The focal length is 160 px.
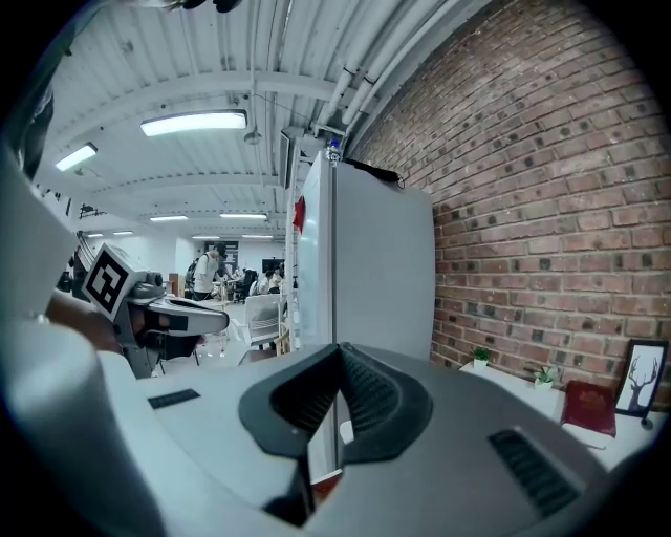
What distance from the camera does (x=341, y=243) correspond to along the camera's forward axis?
0.478 m

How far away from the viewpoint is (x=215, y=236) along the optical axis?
3.424 m

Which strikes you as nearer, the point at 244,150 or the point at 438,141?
the point at 438,141

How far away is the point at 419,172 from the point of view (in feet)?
2.533

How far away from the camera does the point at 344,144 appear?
147.7 centimetres

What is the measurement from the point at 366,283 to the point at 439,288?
0.445m

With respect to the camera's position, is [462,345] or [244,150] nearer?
[462,345]

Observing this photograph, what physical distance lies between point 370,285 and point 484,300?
1.543 ft

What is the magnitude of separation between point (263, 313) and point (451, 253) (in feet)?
5.440

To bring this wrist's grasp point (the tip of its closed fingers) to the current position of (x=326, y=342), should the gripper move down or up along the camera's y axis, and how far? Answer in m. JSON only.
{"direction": "down", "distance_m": 0.170}

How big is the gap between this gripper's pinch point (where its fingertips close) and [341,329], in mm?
395

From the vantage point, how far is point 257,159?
2082 mm

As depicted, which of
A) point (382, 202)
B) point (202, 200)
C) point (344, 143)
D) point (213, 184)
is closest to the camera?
point (382, 202)

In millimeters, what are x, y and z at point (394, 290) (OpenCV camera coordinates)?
(202, 81, 557)

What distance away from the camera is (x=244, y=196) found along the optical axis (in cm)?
318.3

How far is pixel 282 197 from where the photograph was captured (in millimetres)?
3452

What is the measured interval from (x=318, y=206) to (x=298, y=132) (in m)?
1.778

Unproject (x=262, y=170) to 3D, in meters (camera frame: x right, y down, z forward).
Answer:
(-1.345, -1.716, 2.386)

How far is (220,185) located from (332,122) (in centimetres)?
263.0

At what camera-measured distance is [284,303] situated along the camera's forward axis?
168.6 cm

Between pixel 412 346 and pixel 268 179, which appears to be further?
pixel 268 179

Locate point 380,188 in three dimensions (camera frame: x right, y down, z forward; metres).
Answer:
(0.151, -0.293, 0.539)

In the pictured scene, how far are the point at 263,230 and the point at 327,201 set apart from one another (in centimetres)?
395.9

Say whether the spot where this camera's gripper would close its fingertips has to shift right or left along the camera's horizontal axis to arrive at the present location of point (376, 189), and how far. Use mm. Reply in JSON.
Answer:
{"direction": "right", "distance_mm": 144}

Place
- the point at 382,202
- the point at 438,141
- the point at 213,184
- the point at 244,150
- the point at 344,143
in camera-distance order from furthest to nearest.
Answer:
the point at 213,184 > the point at 244,150 > the point at 344,143 > the point at 438,141 > the point at 382,202

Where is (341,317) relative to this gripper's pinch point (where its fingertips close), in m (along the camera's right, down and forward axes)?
(0.014, 0.099, 0.369)

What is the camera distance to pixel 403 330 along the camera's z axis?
0.575 meters
